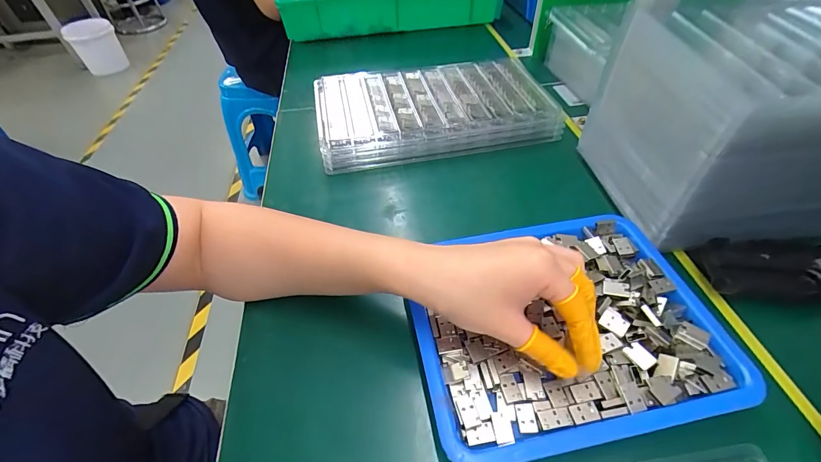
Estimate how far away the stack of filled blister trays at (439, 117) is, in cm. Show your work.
Opposite edges: (318, 142), (561, 107)
Real size ~ 32.8 cm
Apparent size = sqrt((561 - 318)**2 + (142 - 107)**2) = 246 px
Focal length ~ 370 px
Distance = focal length * real size / apparent size = 370 * 32.8 / 246 = 49.3 cm
